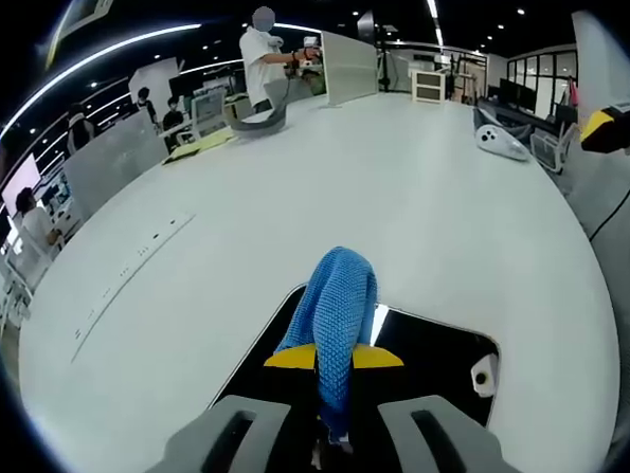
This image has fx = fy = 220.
<question>If I drew a straight line from the surface at (x=190, y=104) to the blue knitted cleaning cloth at (x=338, y=294), how long would it be?</question>
<answer>Best guess: 407.7 centimetres.</answer>
<question>How far are the surface at (x=216, y=347) and the surface at (x=305, y=309) from each other?</question>
<answer>~7.9 centimetres</answer>
<question>Next: the surface at (x=371, y=212) or the blue knitted cleaning cloth at (x=338, y=294), which is closer to the camera?</question>
<answer>The blue knitted cleaning cloth at (x=338, y=294), it seems.</answer>
